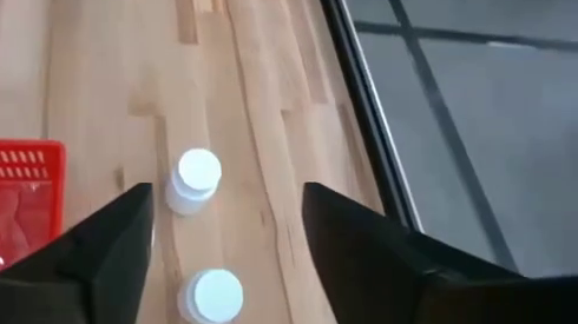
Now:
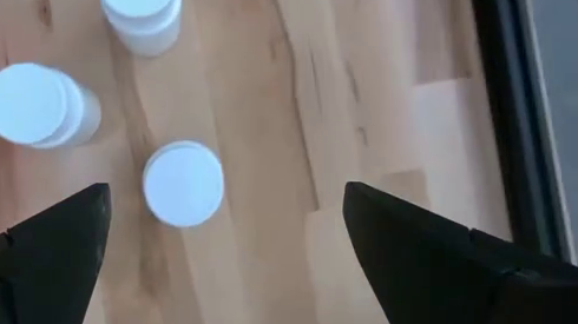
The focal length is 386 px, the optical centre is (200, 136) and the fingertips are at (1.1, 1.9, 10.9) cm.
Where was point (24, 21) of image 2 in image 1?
[105, 182]
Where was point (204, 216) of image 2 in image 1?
[228, 316]
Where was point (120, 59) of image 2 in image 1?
[163, 214]
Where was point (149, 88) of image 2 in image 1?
[182, 236]
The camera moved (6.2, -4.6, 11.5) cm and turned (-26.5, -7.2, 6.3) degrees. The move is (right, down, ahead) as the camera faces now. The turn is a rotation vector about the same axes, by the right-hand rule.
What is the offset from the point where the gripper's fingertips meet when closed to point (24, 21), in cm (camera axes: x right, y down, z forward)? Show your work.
In image 1: (105, 182)
Lens distortion: small
Without the rotation = (105, 182) rotated by (26.5, 7.2, -6.3) degrees = (148, 7)
Parallax in x = 148 - 24 = 124 px
Pixels from centre = 148 - 200 = -52 px
Depth = (focal length × move right - pixels from centre × move ahead) / parallax = (386 × 6.2 - (-52) × 11.5) / 124 = (2393.2 - (-598)) / 124 = 2991.2 / 124 = 24.1 cm
Right of the camera ≈ -11.1 cm
Down from the camera ≈ -7.3 cm
Offset = (right, down, depth) - fingertips = (-11.1, -7.3, 24.1) - (1.1, 1.9, 10.9) = (-12.2, -9.2, 13.2) cm
Between the fingers? no
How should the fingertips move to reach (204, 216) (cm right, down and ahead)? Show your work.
In image 1: (228, 316)
Lens distortion: small
Without the rotation = (228, 316) rotated by (26.5, 7.2, -6.3) degrees = (282, 121)
Parallax in y = 121 - 216 = -95 px
Pixels from centre = 121 - 136 = -15 px
Depth = (focal length × move down - pixels from centre × move ahead) / parallax = (386 × (-4.6) - (-15) × 11.5) / (-95) = (-1775.6 - (-172.5)) / (-95) = -1603.1 / (-95) = 16.9 cm
Right of the camera = (x - centre x) × depth / focal length = (204 - 200) × 16.9 / 386 = 0.2 cm
Down from the camera = (y - centre y) × depth / focal length = (216 - 136) × 16.9 / 386 = 3.5 cm
Offset = (right, down, depth) - fingertips = (0.2, 3.5, 16.9) - (1.1, 1.9, 10.9) = (-0.9, 1.6, 6.0) cm
Between the fingers? no
